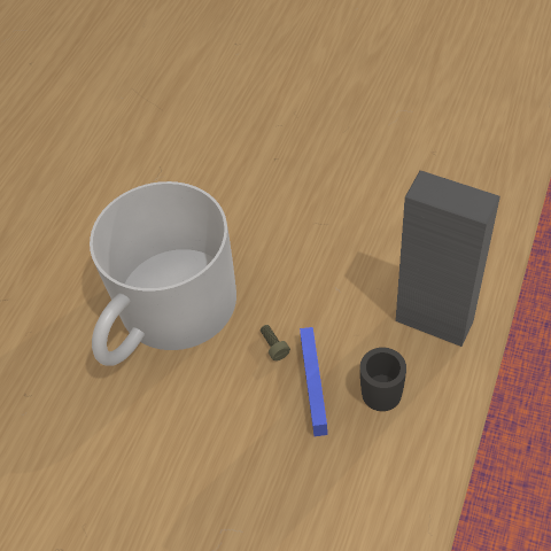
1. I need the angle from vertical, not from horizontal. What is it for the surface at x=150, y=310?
2°
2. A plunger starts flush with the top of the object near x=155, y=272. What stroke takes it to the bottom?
76 mm
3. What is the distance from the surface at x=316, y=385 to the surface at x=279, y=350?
40 mm
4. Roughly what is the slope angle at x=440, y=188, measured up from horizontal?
0°
